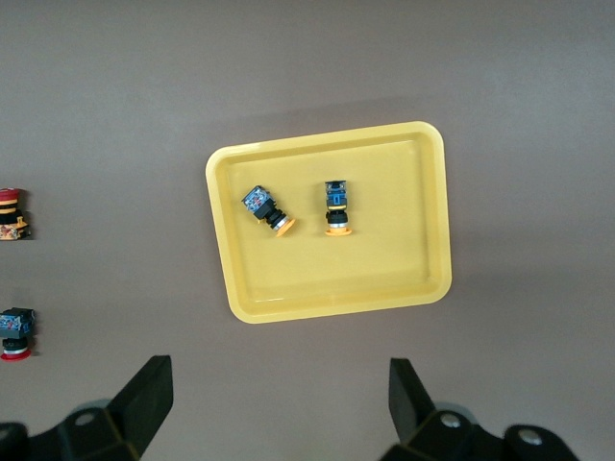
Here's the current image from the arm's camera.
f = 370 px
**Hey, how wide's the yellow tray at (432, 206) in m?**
About 0.332 m.

